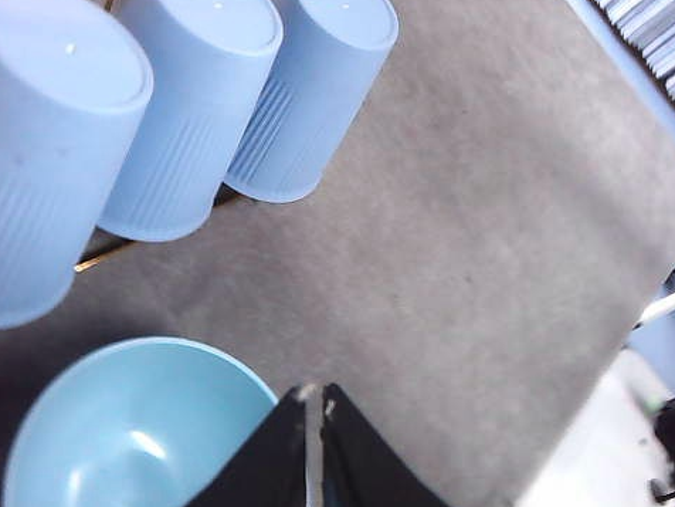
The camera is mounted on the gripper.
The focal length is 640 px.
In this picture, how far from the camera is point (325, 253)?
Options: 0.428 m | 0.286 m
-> 0.428 m
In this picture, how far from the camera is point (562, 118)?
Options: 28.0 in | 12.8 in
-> 28.0 in
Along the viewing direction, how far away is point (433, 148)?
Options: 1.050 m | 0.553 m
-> 0.553 m
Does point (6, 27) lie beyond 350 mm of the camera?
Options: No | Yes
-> No
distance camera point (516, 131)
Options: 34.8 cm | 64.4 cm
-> 64.4 cm
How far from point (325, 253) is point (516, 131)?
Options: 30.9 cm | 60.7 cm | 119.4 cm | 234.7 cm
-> 30.9 cm
